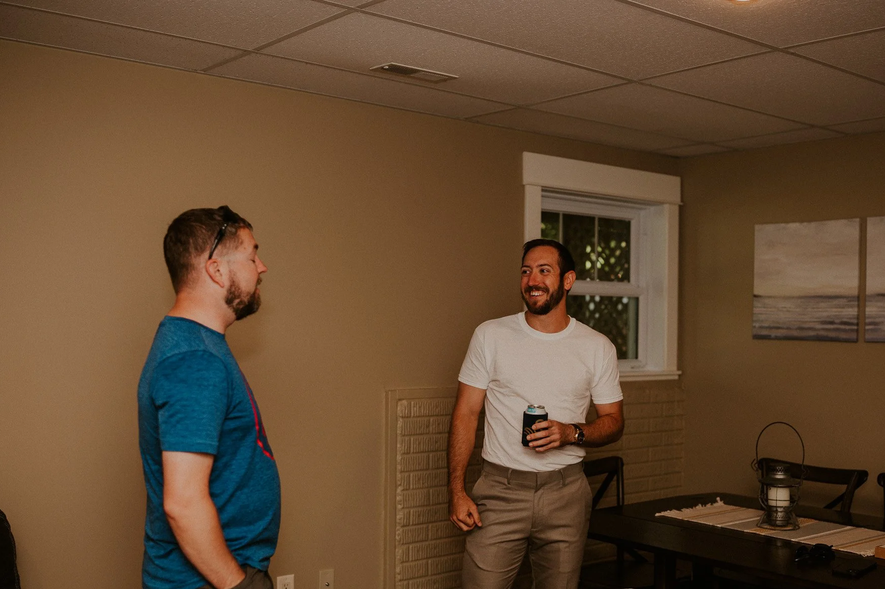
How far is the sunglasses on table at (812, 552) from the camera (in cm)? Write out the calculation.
Edge pixels: (794, 555), (835, 553)
True span ≈ 13.4 cm
Apparent span = sqrt((835 - 794)^2 + (555 - 553)^2) = 41 px
Focal length ≈ 870 px
Distance = focal length * true span / apparent span = 870 * 13.4 / 41 = 284.3 cm
